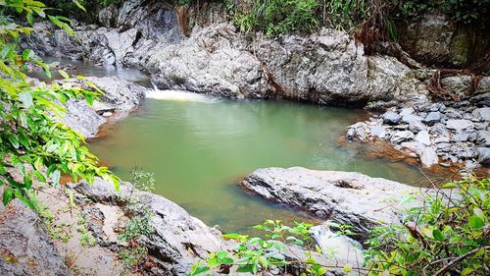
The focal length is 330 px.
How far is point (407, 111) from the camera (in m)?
8.414
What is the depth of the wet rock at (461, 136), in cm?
702.0
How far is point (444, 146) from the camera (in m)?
6.832
